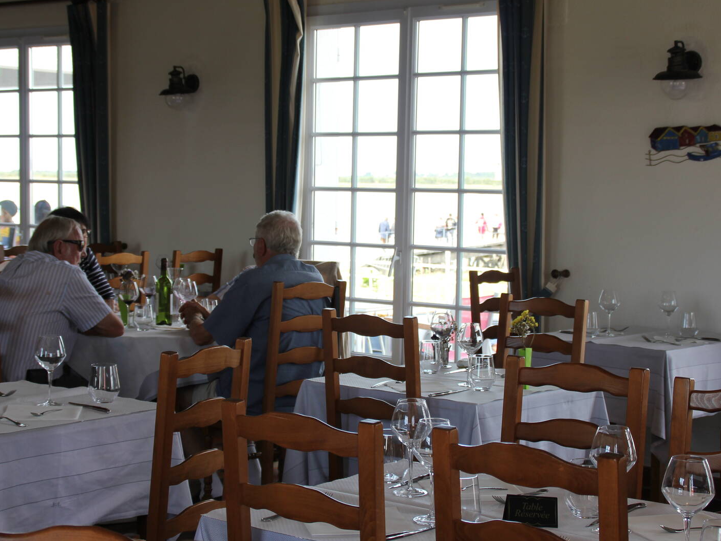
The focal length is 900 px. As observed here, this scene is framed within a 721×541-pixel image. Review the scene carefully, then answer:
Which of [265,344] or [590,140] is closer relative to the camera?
[265,344]

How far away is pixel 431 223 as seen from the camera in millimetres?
5942

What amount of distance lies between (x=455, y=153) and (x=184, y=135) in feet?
7.33

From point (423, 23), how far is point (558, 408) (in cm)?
332

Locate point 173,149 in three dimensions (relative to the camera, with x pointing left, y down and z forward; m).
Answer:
(1.43, -0.93, 6.91)

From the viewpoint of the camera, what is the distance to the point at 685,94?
498 centimetres

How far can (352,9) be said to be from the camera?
239 inches

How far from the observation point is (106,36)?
7.05m

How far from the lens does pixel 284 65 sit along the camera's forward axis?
20.2 feet

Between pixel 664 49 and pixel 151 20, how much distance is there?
3.89m

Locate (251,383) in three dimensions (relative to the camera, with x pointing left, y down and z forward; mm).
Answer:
(501, 521, 4144)

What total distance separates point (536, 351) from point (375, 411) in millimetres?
1174

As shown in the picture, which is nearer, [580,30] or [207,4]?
[580,30]

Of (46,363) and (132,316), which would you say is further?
(132,316)

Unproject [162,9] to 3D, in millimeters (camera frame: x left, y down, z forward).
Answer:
(1517, -1995, 6885)

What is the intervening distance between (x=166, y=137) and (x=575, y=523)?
556cm

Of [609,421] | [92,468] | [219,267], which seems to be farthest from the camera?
[219,267]

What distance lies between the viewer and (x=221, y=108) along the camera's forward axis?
21.9 ft

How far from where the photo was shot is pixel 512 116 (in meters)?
5.37

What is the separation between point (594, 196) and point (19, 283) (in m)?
3.21

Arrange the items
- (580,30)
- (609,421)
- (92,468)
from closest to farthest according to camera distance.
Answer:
(92,468) → (609,421) → (580,30)

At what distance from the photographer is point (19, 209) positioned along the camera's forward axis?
25.5 feet

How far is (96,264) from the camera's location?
5.33 m
